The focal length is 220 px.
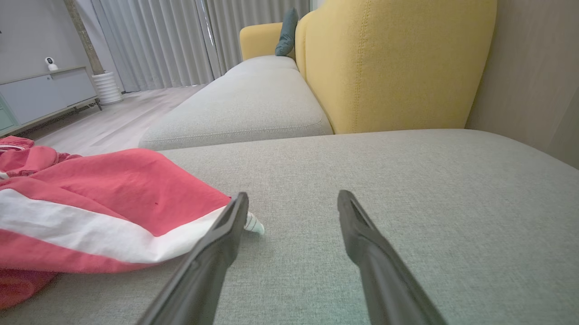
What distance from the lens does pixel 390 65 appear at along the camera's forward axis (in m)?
0.464

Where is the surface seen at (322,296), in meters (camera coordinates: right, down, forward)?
(0.023, 0.083, 0.159)

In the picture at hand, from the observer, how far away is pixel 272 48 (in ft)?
8.193

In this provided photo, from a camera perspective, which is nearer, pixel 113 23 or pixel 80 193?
pixel 80 193

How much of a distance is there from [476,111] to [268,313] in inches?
25.53

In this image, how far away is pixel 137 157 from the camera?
21.9 cm

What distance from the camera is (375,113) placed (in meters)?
0.522

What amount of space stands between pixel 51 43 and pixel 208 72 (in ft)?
5.985

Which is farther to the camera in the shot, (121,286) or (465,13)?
(465,13)

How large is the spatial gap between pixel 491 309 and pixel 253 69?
5.446ft

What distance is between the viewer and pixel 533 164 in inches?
11.34

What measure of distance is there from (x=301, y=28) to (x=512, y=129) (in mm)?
1556

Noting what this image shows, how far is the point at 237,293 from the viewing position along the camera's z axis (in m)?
0.165

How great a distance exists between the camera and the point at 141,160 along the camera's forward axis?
0.714 ft

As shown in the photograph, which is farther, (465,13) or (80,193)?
(465,13)

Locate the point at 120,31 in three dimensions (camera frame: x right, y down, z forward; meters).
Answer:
(-2.471, -2.185, 3.131)

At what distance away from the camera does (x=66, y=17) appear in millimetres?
2511
